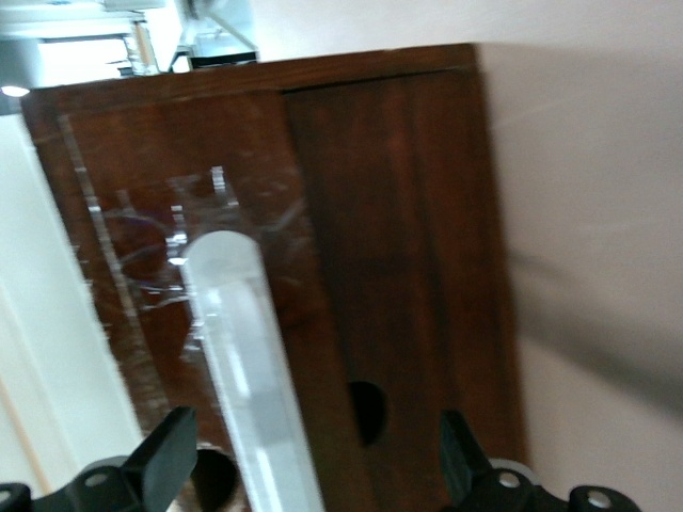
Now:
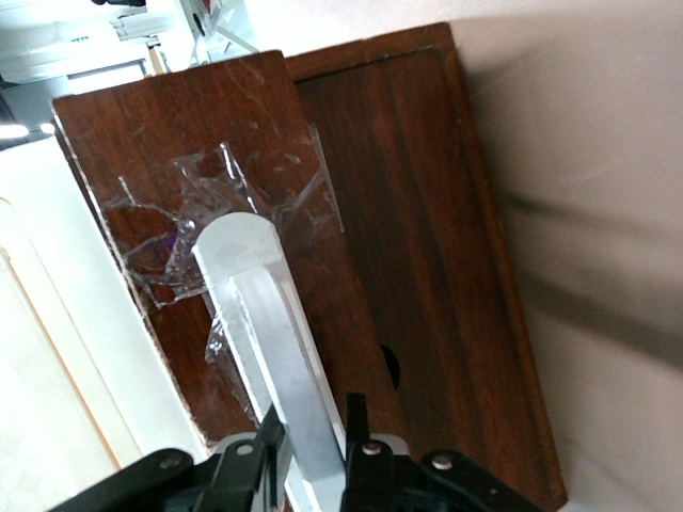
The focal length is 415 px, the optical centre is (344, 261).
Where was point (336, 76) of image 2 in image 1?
[356, 87]
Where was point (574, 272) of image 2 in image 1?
[582, 325]
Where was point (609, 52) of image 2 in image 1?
[663, 103]
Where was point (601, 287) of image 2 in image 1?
[611, 345]
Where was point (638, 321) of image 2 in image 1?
[649, 386]
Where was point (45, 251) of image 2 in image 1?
out of view
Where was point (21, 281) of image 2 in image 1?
out of view
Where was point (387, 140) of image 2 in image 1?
[402, 162]
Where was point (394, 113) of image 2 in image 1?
[412, 135]
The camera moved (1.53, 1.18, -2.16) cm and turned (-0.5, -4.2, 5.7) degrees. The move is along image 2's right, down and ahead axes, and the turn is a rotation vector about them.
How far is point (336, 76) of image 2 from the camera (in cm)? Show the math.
Match in image 1: (356, 87)
Lens distortion: small
Corrected for the turn = (356, 87) rotated by (0.5, 4.2, -5.7) degrees = (369, 80)
Disparity in x = 369 - 336 = 33 px
Pixels from centre = 369 - 344 = 25 px
Depth = (focal length * move right - pixels from centre * move ahead) / disparity = (415 * 1.53 - 25 * (-2.16)) / 33 = (634.95 - (-54)) / 33 = 688.95 / 33 = 20.9 cm
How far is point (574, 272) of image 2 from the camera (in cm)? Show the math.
Match in image 1: (582, 325)
Lens distortion: small
Corrected for the turn = (582, 325) rotated by (0.5, 4.2, -5.7) degrees = (629, 298)
Disparity in x = 629 - 574 = 55 px
Pixels from centre = 629 - 344 = 285 px
Depth = (focal length * move right - pixels from centre * move ahead) / disparity = (415 * 1.53 - 285 * (-2.16)) / 55 = (634.95 - (-615.6)) / 55 = 1250.55 / 55 = 22.7 cm
